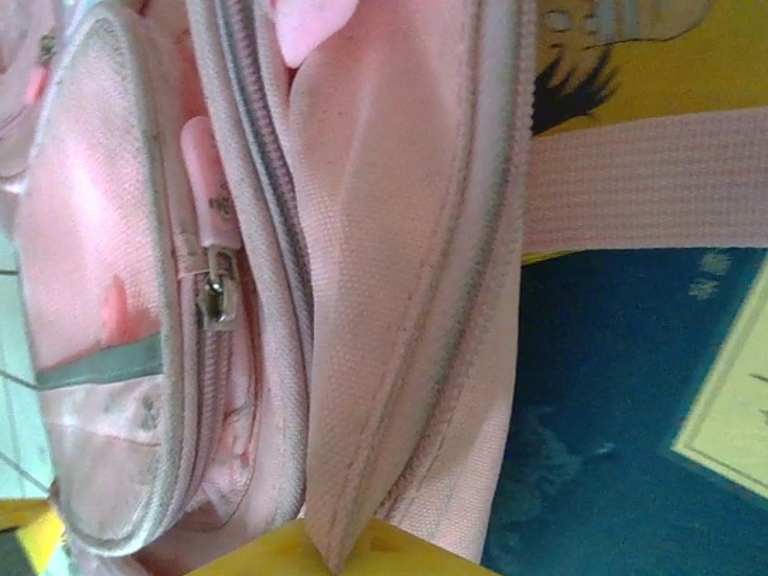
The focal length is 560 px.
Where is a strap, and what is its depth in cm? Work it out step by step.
Position in the image: (648, 188)
Edges: (647, 119), (650, 247)
Span in pixels = √((650 − 647)² + (247 − 119)²) = 128 px
Physical span ≈ 2.8 cm
Depth = focal length × physical span ÷ span in pixels = 560 × 2.8 ÷ 128 = 12.2 cm
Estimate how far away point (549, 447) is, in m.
0.154
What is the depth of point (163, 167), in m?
0.151
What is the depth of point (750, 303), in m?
0.118
